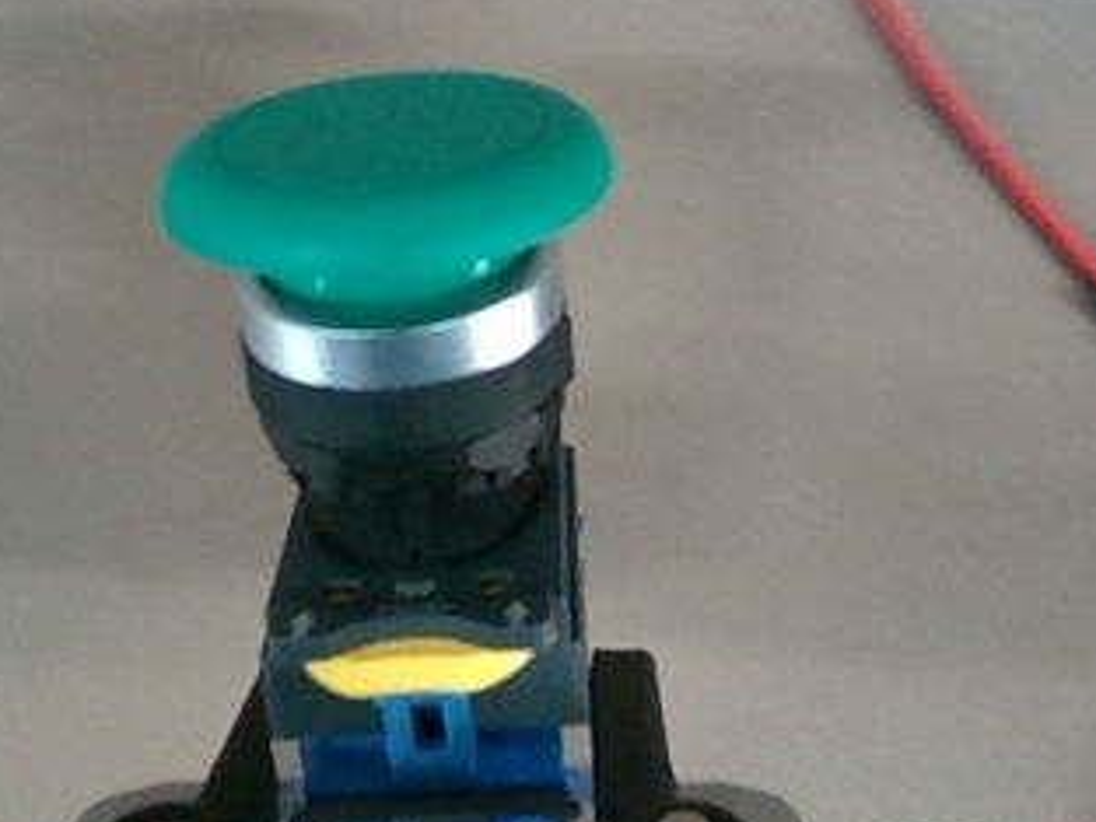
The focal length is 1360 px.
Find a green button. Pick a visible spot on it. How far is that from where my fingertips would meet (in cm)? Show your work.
Where the fingertips would meet: pixel (461, 727), depth ≈ 16.4 cm
Green button: pixel (376, 197), depth ≈ 11.3 cm
Ahead = object depth - fingertip depth = 11.3 - 16.4 = -5.1 cm
Right of the fingertips ≈ -0.4 cm
Down from the fingertips ≈ -6.4 cm
Total distance = √(ahead² + right² + down²) = √((-5.1)² + (-0.4)² + (-6.4)²) = 8.2 cm
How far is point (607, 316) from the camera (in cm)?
19.4
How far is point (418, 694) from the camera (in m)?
0.12
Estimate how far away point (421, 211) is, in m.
0.11
